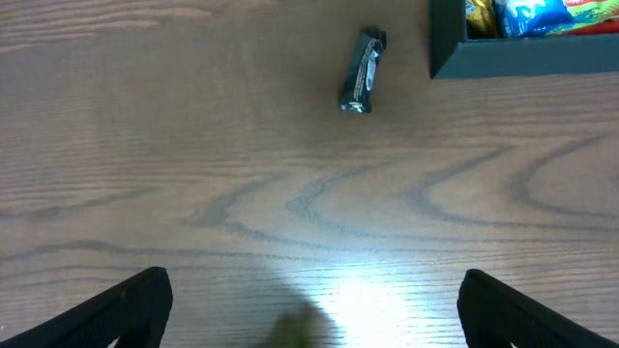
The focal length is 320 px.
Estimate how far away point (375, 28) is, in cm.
31.6
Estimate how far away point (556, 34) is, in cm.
24.0
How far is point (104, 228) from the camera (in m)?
0.337
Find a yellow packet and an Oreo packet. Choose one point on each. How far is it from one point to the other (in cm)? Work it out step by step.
Yellow packet: pixel (482, 18), depth ≈ 26.7 cm
Oreo packet: pixel (370, 47), depth ≈ 29.1 cm
Offset in the image plane ≈ 9.3 cm
Depth offset = 29.1 - 26.7 = 2.4 cm
Straight-line distance = sqrt(offset in the image plane^2 + depth offset^2) = sqrt(9.3^2 + 2.4^2) = 9.6 cm
